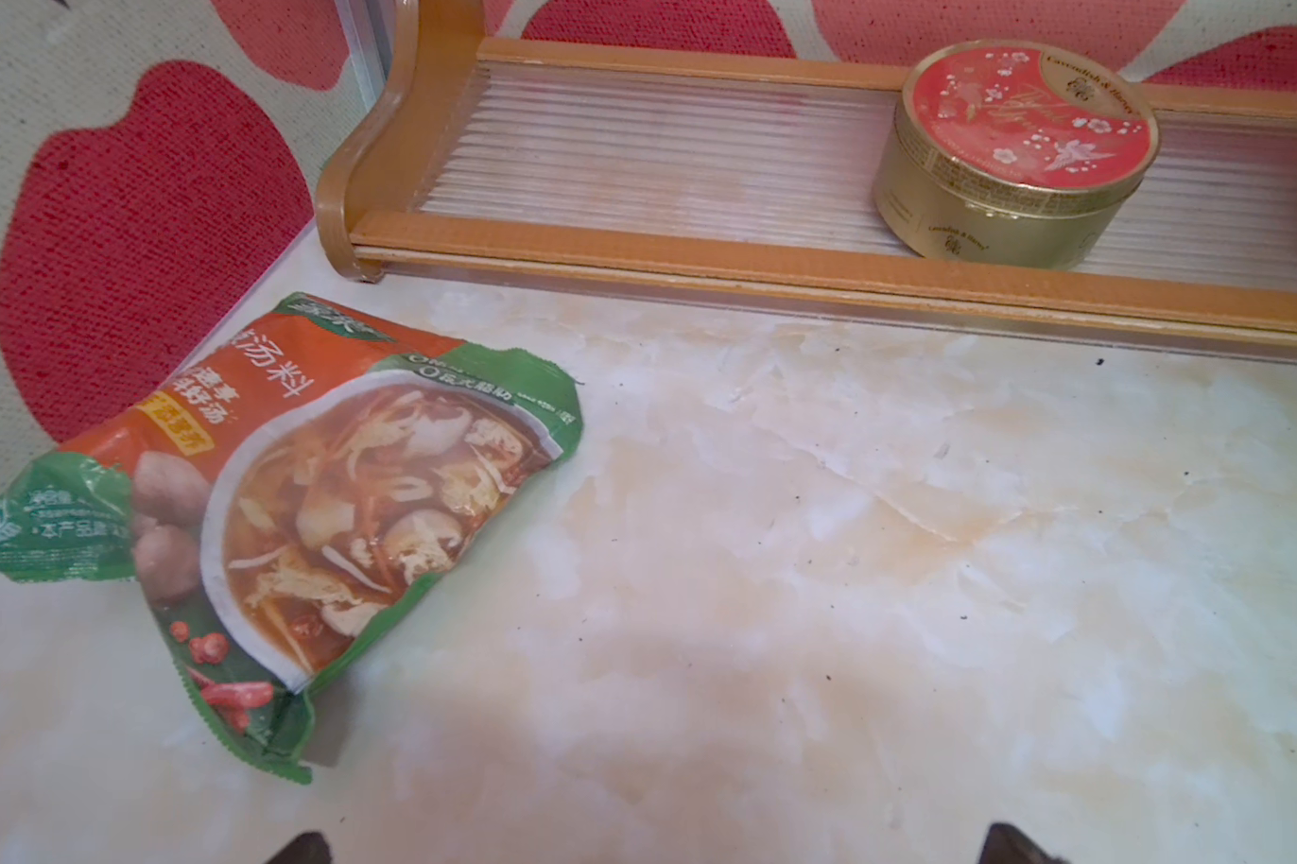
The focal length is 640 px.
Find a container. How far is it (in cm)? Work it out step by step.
Location: (1026, 138)
Opposite edges: (893, 123), (1132, 192)
Apparent size = √((1132 − 893)² + (192 − 123)²) = 249 px
Physical size ≈ 8.9 cm
Depth = focal length × physical size ÷ apparent size = 640 × 8.9 ÷ 249 = 22.9 cm
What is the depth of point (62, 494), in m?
0.154
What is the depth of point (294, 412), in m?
0.183
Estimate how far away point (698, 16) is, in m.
0.357
